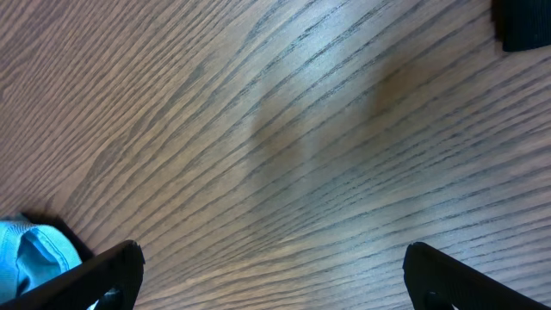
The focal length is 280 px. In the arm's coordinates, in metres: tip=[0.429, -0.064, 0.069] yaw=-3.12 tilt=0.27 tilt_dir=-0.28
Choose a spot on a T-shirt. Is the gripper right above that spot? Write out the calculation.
T-shirt: pixel (30, 257)
Going straight down, the gripper lands at: (306, 171)
Offset right in the image ≈ -0.233 m
Offset up in the image ≈ -0.104 m
Image right, in the arm's axes = (cos(yaw), sin(yaw)) = (cos(-3.12), sin(-3.12)) = (-1.000, -0.022)
Image up, in the arm's axes = (-sin(yaw), cos(yaw)) = (0.022, -1.000)
Move = offset right · image right + offset up · image up = -0.233 · (-1.000, -0.022) + (-0.104) · (0.022, -1.000) = (0.231, 0.109) m
Goal = tip + move = (0.429, -0.064) + (0.231, 0.109) = (0.660, 0.045) m
Distance to move = √(0.231² + 0.109²) = 0.255 m
Lined up (within 0.02 m)? 0.255 ≥ 0.02, so no
